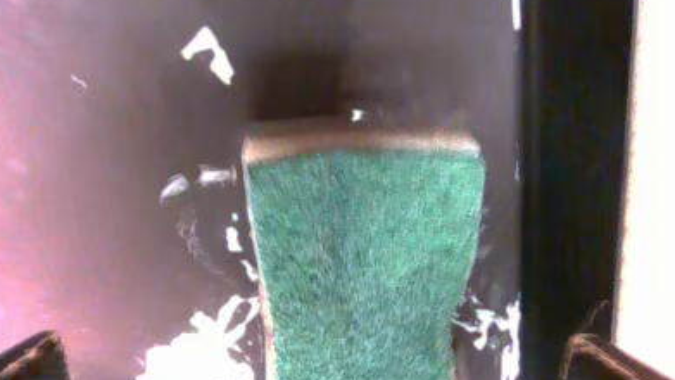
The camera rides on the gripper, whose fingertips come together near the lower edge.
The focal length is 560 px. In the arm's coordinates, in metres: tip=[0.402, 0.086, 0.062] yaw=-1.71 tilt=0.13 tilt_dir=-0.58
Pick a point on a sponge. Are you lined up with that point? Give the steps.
Sponge: pixel (363, 196)
Going straight down, the gripper lands at: (306, 269)
Error right in the picture ~ 0.012 m
Error up in the picture ~ 0.017 m
Picture right, in the arm's axes = (cos(yaw), sin(yaw)) = (cos(-1.71), sin(-1.71)) = (-0.139, -0.990)
Picture up, in the arm's axes = (-sin(yaw), cos(yaw)) = (0.990, -0.139)
Move = error right * picture right + error up * picture up = 0.012 * (-0.139, -0.990) + 0.017 * (0.990, -0.139) = (0.015, -0.014) m
Target = tip + move = (0.402, 0.086) + (0.015, -0.014) = (0.417, 0.072) m
Length of the move = sqrt(0.015**2 + (-0.014)**2) = 0.021 m
Lined up (within 0.02 m)? 0.021 >= 0.02, so no
